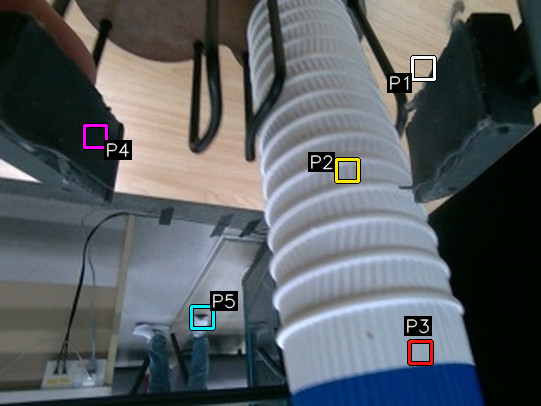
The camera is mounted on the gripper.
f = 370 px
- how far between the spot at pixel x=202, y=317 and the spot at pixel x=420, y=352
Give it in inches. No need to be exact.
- Estimated: 111 inches.
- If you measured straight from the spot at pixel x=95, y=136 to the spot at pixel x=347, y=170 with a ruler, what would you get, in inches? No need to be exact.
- ~4 inches
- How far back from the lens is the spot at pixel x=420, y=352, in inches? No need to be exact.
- 5 inches from the camera.
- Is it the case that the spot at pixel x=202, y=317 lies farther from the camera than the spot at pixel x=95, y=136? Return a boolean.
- true
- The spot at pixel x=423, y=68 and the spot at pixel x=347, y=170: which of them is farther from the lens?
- The spot at pixel x=423, y=68, it's more distant.
